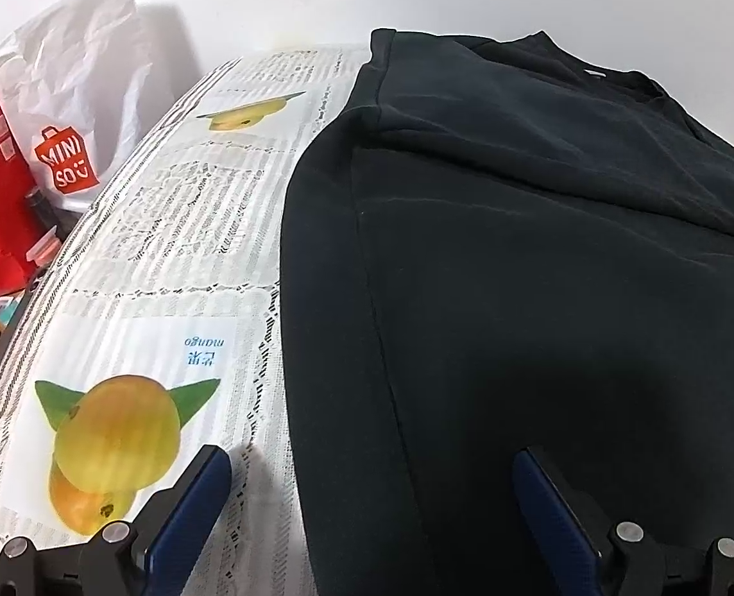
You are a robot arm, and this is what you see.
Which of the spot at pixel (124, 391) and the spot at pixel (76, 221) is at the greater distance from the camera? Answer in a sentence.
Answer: The more distant is the spot at pixel (76, 221).
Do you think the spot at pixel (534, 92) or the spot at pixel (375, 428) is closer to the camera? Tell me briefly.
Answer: The spot at pixel (375, 428), by the look of it.
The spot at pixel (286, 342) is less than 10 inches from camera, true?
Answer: yes
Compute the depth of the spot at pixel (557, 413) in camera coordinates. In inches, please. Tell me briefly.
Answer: Estimated at 4.6 inches.
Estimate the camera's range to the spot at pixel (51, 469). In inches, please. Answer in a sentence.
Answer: The camera is 4.0 inches from the spot at pixel (51, 469).
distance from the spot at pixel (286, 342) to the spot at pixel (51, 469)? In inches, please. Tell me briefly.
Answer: About 4.1 inches.
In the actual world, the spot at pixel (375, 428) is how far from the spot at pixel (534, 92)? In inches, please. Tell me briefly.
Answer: Around 11.9 inches.
